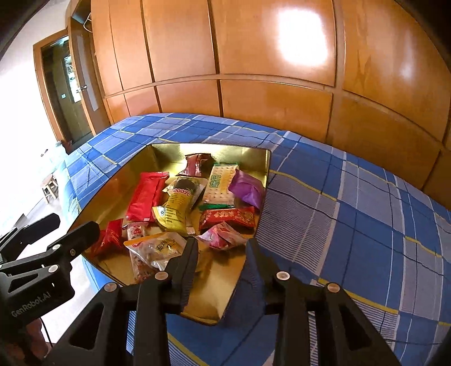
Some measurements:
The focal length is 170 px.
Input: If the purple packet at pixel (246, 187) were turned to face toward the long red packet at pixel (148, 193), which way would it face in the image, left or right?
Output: left
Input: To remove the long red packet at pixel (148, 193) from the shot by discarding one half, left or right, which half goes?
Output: left
